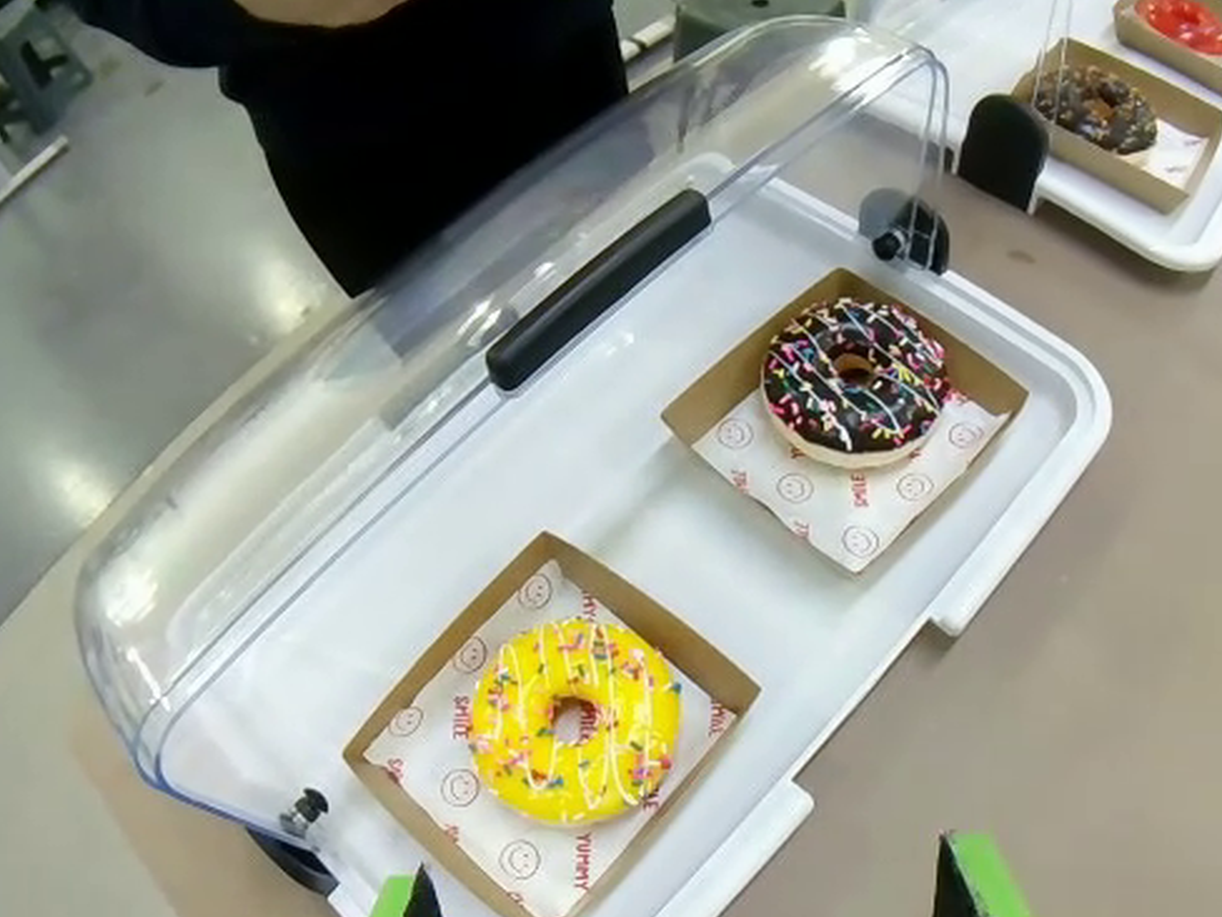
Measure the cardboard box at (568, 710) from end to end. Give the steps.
Real size ≈ 15.2 cm
Opposite edges: (438, 863), (660, 604)
Apparent size = √((660 - 438)² + (863 - 604)²) = 341 px
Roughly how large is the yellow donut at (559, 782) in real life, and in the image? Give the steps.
Real size ≈ 8.9 cm
Opposite edges: (472, 721), (677, 721)
Apparent size = 677 - 472 = 205 px
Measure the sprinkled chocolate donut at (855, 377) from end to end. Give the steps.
Real size ≈ 9.0 cm
Opposite edges: (765, 370), (944, 396)
Apparent size = √((944 - 765)² + (396 - 370)²) = 181 px
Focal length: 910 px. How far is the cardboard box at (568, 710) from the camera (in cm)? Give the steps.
Distance = focal length · real size / apparent size = 910 · 15.2 / 341 = 40.6 cm
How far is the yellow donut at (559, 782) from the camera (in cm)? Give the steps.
Distance = focal length · real size / apparent size = 910 · 8.9 / 205 = 39.5 cm
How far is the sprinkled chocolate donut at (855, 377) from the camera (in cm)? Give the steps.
Distance = focal length · real size / apparent size = 910 · 9.0 / 181 = 45.2 cm
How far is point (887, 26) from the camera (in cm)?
59.9
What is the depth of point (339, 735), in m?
0.416
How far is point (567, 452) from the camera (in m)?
0.470
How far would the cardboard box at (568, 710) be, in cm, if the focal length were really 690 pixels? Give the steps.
Distance = focal length · real size / apparent size = 690 · 15.2 / 341 = 30.8 cm
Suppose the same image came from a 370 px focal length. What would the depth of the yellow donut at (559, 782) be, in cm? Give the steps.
Distance = focal length · real size / apparent size = 370 · 8.9 / 205 = 16.1 cm
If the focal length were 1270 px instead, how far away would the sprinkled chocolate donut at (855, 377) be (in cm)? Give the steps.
Distance = focal length · real size / apparent size = 1270 · 9.0 / 181 = 63.1 cm
